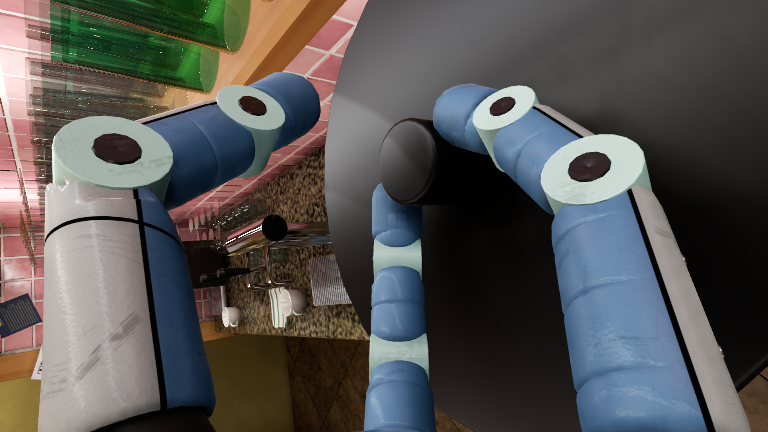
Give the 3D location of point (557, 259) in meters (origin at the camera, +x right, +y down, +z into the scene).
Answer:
(0.030, 0.008, 0.073)

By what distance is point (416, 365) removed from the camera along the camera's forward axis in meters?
0.120

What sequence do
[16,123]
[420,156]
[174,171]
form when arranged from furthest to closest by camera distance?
[16,123] > [420,156] > [174,171]

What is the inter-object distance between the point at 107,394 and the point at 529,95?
0.099 meters

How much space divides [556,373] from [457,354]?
3.9 cm

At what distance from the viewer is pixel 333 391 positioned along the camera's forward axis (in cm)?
315.8

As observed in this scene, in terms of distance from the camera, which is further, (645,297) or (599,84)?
(599,84)

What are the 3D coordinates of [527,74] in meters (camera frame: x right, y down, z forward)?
(0.044, -0.043, 0.126)

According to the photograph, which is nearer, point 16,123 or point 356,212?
point 356,212

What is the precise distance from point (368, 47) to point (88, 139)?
0.141 metres

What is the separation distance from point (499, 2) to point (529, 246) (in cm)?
7.9

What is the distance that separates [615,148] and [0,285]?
2411 millimetres

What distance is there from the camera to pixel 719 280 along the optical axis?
0.092 meters

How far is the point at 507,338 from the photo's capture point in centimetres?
13.5

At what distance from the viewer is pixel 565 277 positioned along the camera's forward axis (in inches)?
2.67

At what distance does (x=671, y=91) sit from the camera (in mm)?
97

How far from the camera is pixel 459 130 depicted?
0.375 ft

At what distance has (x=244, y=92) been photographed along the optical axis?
10.0 cm

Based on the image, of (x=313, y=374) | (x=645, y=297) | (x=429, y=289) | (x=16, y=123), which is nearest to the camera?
(x=645, y=297)

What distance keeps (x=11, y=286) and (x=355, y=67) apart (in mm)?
2292

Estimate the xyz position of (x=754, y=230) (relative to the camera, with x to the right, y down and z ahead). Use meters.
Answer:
(0.078, 0.003, 0.087)

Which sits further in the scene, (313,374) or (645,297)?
(313,374)

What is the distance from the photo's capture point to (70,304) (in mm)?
54
